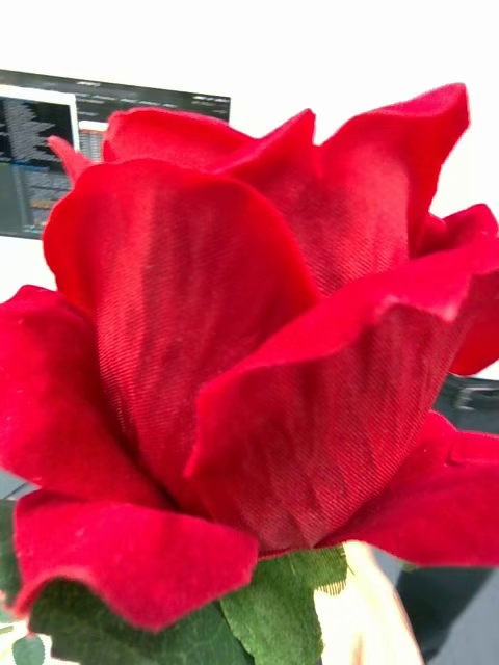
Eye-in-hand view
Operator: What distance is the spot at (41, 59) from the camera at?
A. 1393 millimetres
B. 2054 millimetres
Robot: A. 1393 millimetres
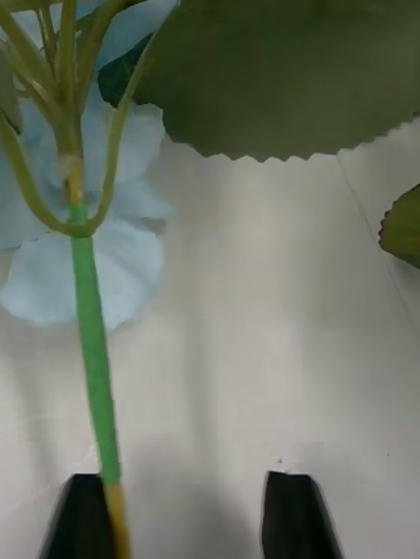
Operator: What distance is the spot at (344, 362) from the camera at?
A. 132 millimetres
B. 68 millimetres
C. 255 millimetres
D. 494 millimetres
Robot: A. 132 millimetres
